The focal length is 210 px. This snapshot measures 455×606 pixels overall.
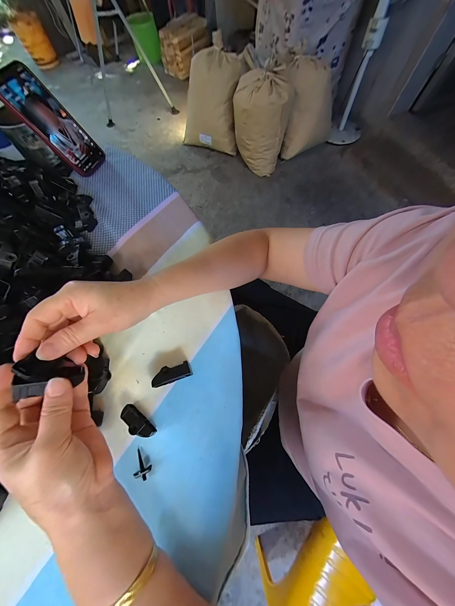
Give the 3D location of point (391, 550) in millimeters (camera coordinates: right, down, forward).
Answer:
(112, 169, 144)

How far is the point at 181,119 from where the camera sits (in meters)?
2.003

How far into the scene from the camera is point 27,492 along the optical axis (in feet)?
0.482

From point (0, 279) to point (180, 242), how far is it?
0.229 m

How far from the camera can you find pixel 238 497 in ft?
0.956

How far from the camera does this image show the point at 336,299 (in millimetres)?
264

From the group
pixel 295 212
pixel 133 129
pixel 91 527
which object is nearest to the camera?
pixel 91 527

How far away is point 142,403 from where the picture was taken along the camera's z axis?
26.6 centimetres

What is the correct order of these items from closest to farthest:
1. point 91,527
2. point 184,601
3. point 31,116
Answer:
point 91,527 < point 184,601 < point 31,116

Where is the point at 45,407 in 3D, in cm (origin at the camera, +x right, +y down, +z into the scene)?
(-14.6, 8.4, 16.9)

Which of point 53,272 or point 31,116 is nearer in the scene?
point 53,272

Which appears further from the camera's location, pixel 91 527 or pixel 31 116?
pixel 31 116

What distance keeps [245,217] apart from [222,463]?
1467 millimetres

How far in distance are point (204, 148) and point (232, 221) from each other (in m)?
0.824

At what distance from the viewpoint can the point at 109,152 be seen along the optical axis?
1.537 ft

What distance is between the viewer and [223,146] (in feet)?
5.510

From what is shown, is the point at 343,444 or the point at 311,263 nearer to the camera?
the point at 343,444

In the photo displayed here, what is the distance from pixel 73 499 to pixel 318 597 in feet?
2.331

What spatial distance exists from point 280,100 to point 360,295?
1641 mm

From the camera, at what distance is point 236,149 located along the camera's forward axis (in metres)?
1.649

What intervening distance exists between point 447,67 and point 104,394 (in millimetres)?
2680

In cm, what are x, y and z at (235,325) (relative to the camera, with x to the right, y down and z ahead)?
(1.2, 3.3, 30.6)

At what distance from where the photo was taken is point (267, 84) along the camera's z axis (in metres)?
1.262
